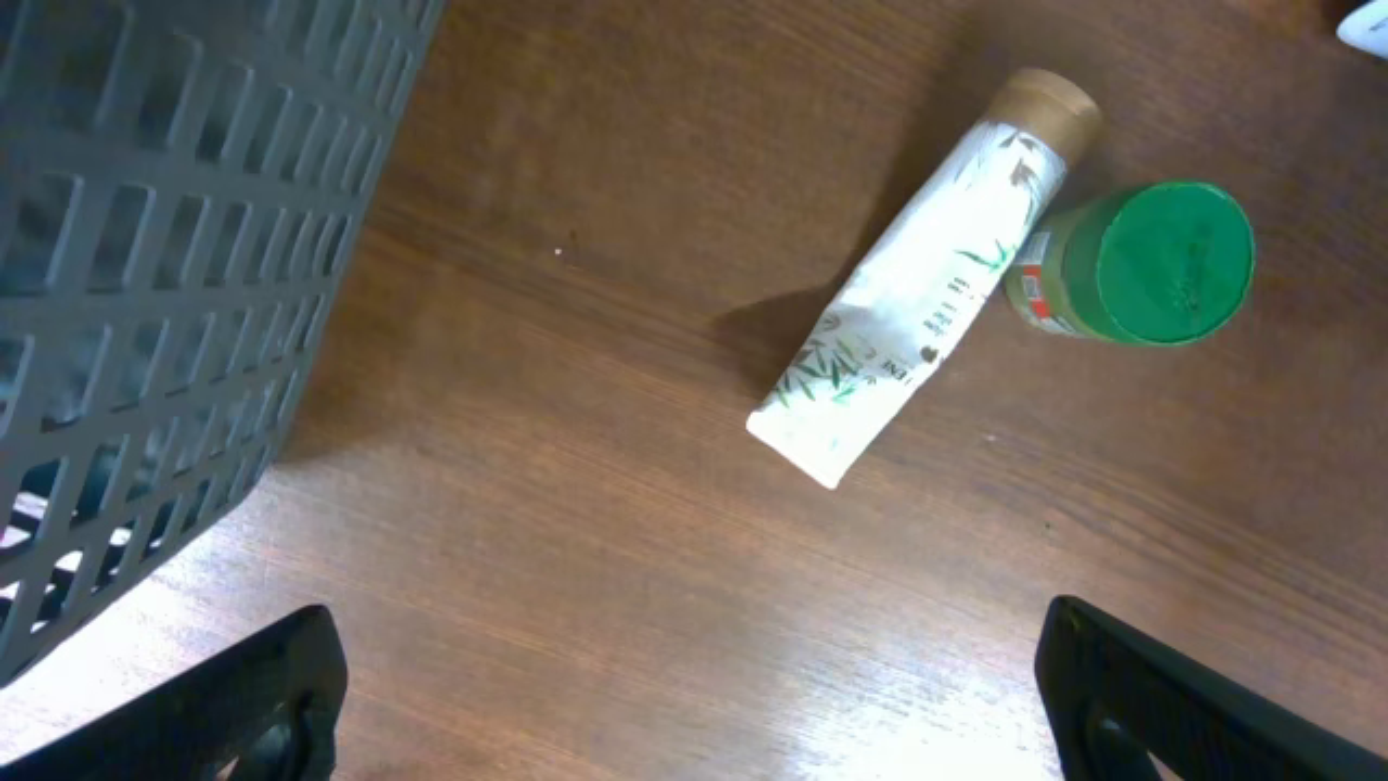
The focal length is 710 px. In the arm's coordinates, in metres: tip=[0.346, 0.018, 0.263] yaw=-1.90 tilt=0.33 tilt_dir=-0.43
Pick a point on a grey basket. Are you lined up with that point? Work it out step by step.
Grey basket: at (200, 116)
Going straight down, the gripper lands at: (674, 390)
Offset right in the picture: about -0.123 m
Offset up in the picture: about 0.091 m
Picture right, in the arm's axes = (cos(yaw), sin(yaw)) = (cos(-1.90), sin(-1.90)) = (-0.323, -0.946)
Picture up, in the arm's axes = (-sin(yaw), cos(yaw)) = (0.946, -0.323)
Move = offset right * picture right + offset up * picture up = -0.123 * (-0.323, -0.946) + 0.091 * (0.946, -0.323) = (0.126, 0.087) m
Target = tip + move = (0.346, 0.018) + (0.126, 0.087) = (0.472, 0.105) m
Distance to move = sqrt(0.126^2 + 0.087^2) = 0.153 m
Lined up (within 0.02 m)? 0.153 >= 0.02, so no
